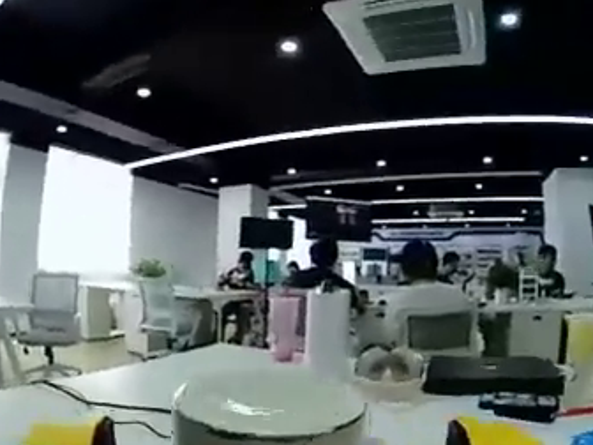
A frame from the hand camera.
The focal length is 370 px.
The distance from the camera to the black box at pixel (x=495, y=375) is 0.67 meters.
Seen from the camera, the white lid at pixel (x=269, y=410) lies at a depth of 0.09 meters.
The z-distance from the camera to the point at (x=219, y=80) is 3.49 meters.
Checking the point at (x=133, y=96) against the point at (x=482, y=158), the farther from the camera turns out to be the point at (x=482, y=158).
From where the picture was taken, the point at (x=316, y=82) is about 3.50 meters away.
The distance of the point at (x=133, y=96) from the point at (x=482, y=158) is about 4.63 meters.
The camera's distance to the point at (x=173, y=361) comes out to 0.93 meters.
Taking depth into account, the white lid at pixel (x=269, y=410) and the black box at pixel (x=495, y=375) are 0.77 meters apart.
